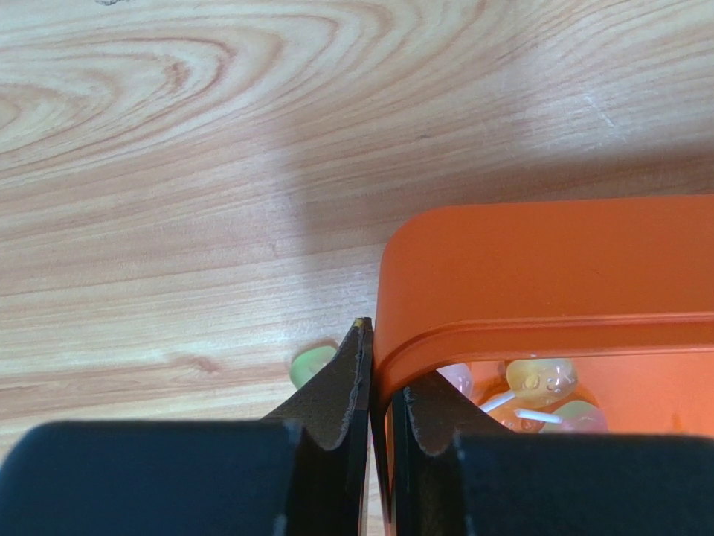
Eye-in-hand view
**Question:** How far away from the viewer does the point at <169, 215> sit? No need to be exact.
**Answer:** Maybe 18 cm.

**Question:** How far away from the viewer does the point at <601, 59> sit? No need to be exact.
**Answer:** Maybe 16 cm.

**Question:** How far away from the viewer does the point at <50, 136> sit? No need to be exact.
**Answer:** Maybe 18 cm.

